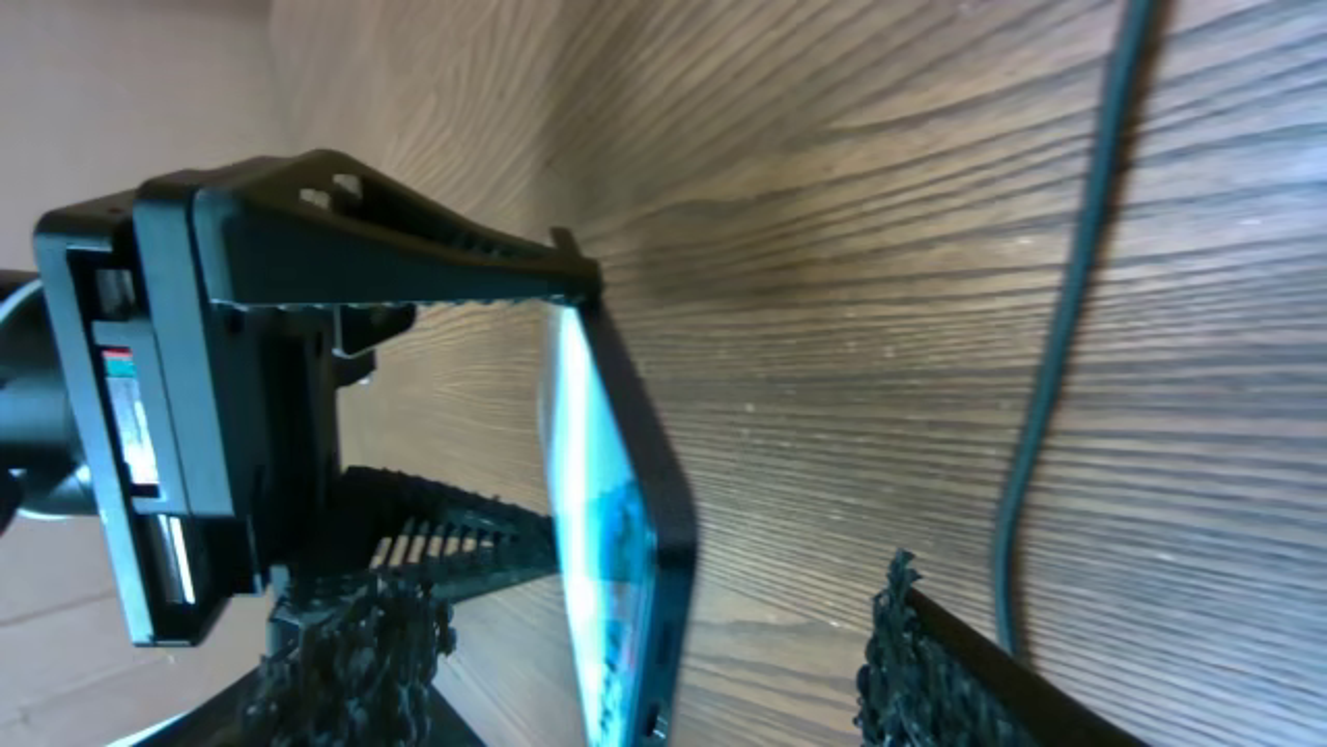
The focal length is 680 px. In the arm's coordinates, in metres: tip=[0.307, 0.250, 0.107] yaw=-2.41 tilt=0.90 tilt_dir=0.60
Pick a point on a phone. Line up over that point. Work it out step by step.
Phone: at (625, 507)
Where the gripper would land: (656, 617)
Gap right in the picture ≈ -0.012 m
Gap up in the picture ≈ 0.012 m
Picture right, in the arm's axes = (cos(yaw), sin(yaw)) = (cos(-2.41), sin(-2.41)) = (-0.744, -0.668)
Picture up, in the arm's axes = (-sin(yaw), cos(yaw)) = (0.668, -0.744)
Move = gap right × picture right + gap up × picture up = -0.012 × (-0.744, -0.668) + 0.012 × (0.668, -0.744) = (0.017, -0.001) m
Goal = tip + move = (0.307, 0.250) + (0.017, -0.001) = (0.324, 0.249) m
Length of the move = √(0.017² + (-0.001)²) = 0.017 m
Lined up before the move (within 0.02 m)? 0.017 < 0.02, so yes
